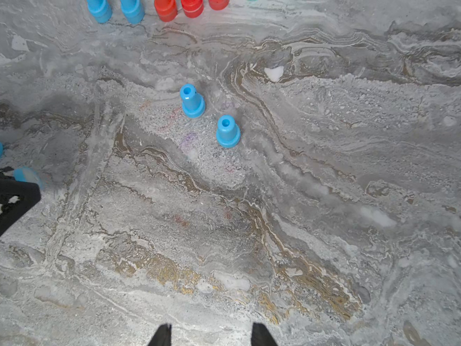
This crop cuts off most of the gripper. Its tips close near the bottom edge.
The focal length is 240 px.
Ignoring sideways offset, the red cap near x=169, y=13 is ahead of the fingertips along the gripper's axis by 11.5 inches.
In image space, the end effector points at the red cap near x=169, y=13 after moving up.
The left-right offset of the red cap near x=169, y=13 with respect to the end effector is 2.3 inches to the left.
